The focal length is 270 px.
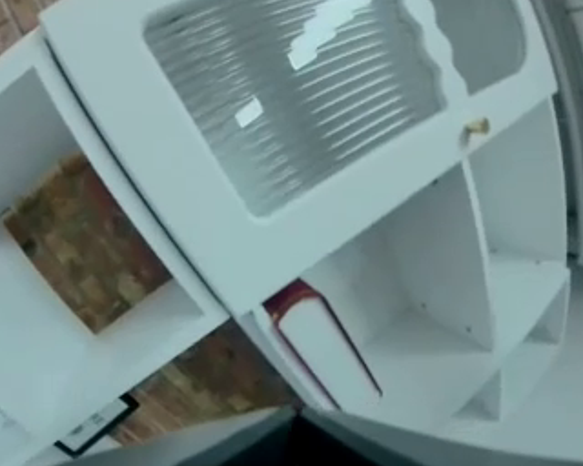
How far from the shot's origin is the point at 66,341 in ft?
1.022

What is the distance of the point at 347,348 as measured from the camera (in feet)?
0.834

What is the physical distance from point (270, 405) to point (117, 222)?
1.841 ft

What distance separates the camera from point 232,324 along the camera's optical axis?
558 millimetres

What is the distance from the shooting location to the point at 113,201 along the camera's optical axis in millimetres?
451

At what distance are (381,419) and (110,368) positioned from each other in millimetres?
463

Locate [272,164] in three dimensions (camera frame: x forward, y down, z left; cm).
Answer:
(22.5, -5.6, 1.5)

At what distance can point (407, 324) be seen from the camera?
1.968ft

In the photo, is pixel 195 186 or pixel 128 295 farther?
pixel 128 295

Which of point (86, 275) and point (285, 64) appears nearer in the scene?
point (285, 64)

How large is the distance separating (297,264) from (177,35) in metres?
0.210

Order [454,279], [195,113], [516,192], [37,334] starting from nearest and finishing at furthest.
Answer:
1. [195,113]
2. [37,334]
3. [454,279]
4. [516,192]

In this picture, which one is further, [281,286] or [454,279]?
[454,279]

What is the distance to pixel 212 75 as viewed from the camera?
0.661 feet

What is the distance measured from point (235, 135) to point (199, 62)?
65mm

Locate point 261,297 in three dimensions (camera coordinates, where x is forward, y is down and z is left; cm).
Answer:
(22.6, 5.4, 2.6)

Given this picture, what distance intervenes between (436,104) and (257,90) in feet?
0.626

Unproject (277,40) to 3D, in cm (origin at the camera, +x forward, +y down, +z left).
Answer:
(21.4, -16.3, 1.1)

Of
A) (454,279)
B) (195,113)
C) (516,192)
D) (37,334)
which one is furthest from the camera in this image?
(516,192)

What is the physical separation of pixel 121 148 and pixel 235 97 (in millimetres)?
94

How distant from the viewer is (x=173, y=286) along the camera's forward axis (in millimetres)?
385

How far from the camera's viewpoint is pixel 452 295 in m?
0.465

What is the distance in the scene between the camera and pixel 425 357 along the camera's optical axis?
19.64 inches
